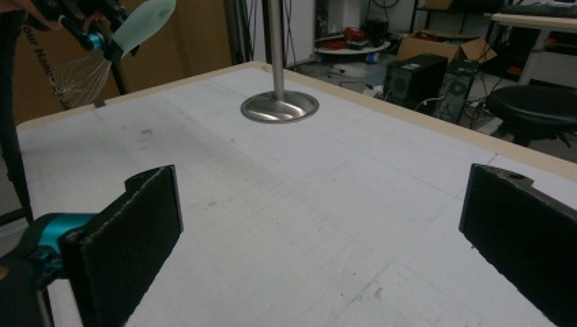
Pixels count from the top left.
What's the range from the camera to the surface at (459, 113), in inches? Its depth is about 64.6 in.
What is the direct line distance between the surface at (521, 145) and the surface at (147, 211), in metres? Best guess: 1.355 m.
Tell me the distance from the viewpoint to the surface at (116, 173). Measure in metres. Roughly 0.401 m.
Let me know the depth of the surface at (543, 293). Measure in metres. About 0.068 m.
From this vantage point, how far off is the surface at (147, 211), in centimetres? Estimated at 7.7 cm.
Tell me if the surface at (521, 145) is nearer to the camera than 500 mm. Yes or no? no
